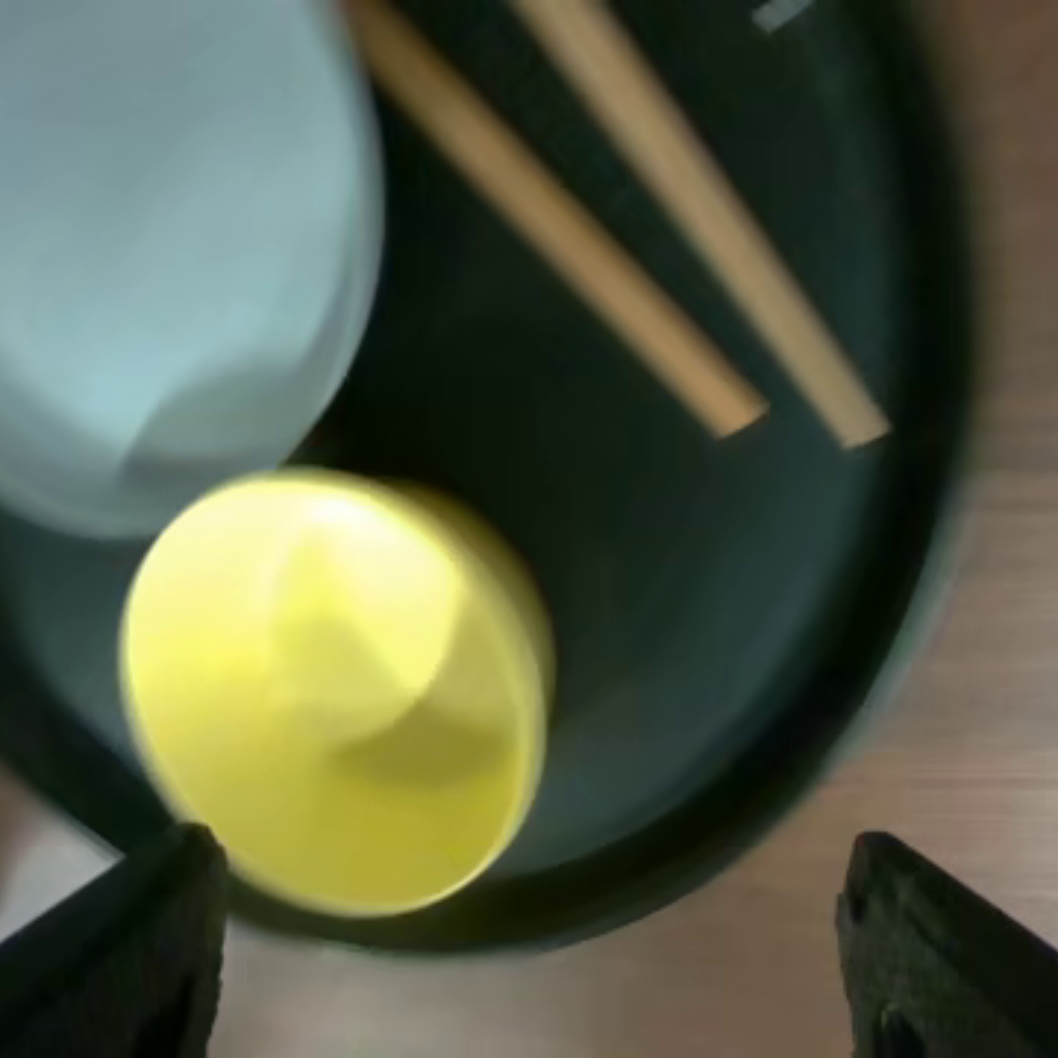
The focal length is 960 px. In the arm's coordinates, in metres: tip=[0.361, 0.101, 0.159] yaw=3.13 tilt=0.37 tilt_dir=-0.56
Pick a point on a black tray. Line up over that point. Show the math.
Black tray: pixel (727, 556)
Where the gripper would land: (729, 521)
Gap right in the picture ≈ 0.000 m
Gap up in the picture ≈ -0.010 m
Picture right, in the arm's axes = (cos(yaw), sin(yaw)) = (cos(3.13), sin(3.13)) = (-1.000, 0.012)
Picture up, in the arm's axes = (-sin(yaw), cos(yaw)) = (-0.012, -1.000)
Move = gap right × picture right + gap up × picture up = 0.000 × (-1.000, 0.012) + (-0.010) × (-0.012, -1.000) = (0.000, 0.010) m
New position = tip + move = (0.361, 0.101) + (0.000, 0.010) = (0.361, 0.111) m
Distance to move = √(0.000² + 0.010²) = 0.010 m
Lined up before moving (within 0.02 m)? 0.010 < 0.02, so yes
